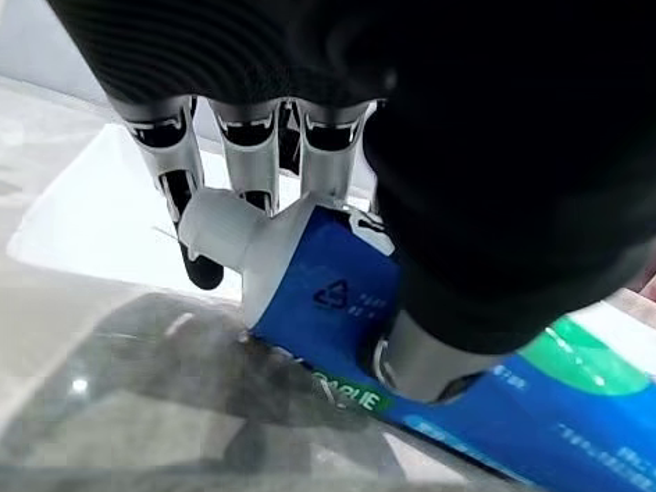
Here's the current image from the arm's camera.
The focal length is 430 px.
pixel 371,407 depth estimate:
0.151 m
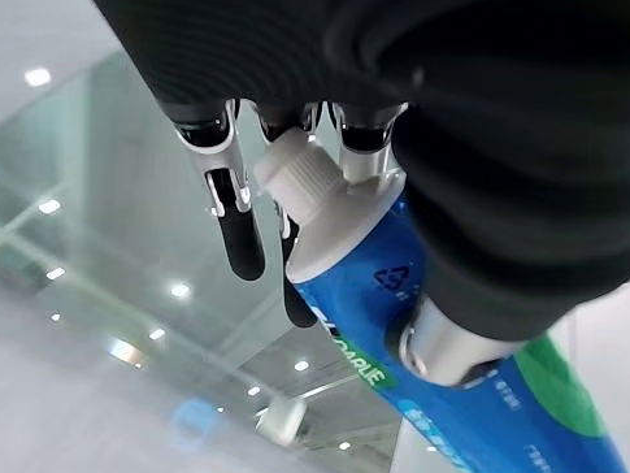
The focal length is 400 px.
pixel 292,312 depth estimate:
0.161 m
